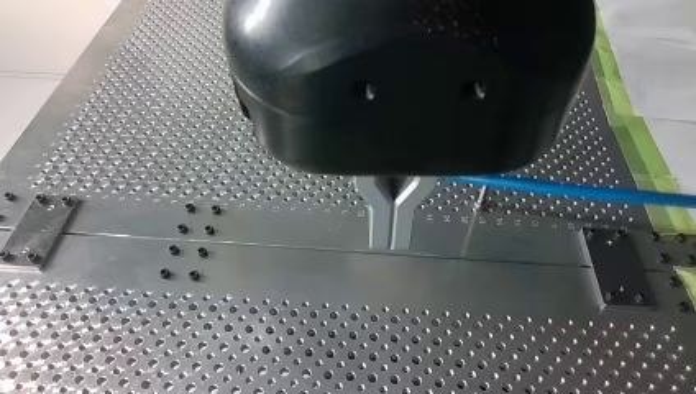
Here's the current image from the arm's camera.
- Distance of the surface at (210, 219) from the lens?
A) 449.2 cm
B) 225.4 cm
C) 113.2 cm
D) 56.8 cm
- D
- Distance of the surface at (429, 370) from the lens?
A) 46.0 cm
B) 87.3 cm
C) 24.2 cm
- A
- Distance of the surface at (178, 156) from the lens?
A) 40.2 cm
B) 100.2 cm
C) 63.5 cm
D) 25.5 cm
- C
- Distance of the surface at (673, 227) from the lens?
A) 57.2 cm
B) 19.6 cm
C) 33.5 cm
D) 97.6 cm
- A
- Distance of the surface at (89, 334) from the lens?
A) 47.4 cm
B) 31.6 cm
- A
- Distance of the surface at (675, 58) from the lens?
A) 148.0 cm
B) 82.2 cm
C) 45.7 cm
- B
